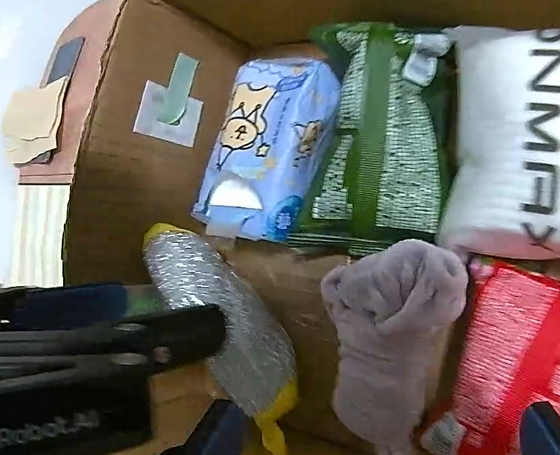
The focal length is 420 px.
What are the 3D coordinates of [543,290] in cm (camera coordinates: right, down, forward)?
(10.5, 2.3, 14.5)

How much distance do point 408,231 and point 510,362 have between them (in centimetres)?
7.3

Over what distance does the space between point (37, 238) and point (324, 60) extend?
428 millimetres

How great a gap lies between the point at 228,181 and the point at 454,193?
0.369 feet

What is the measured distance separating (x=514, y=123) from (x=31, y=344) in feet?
0.531

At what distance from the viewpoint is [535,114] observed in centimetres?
12.2

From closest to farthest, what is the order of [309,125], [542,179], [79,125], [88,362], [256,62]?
[88,362], [542,179], [309,125], [256,62], [79,125]

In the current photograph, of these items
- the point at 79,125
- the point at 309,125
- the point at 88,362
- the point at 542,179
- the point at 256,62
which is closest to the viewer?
the point at 88,362

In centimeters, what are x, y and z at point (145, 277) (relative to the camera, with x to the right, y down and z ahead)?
(-7.9, 2.6, 23.8)

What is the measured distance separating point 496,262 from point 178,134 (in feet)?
0.612

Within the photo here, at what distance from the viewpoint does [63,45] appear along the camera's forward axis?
1.574 feet

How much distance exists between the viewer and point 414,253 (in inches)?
6.24

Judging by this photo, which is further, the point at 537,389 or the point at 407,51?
the point at 407,51

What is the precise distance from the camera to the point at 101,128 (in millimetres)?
206

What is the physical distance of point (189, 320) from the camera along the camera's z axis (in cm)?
13.0

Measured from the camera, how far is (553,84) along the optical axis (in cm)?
11.8

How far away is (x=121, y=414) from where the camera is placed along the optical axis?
0.079 m

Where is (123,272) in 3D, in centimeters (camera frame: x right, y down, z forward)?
(-8.9, 2.2, 22.6)

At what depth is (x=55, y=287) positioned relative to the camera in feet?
0.523

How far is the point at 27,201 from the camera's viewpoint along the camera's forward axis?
1.599 feet

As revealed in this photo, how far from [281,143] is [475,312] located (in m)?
0.117

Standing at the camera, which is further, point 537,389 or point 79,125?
point 79,125

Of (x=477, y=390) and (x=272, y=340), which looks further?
(x=272, y=340)
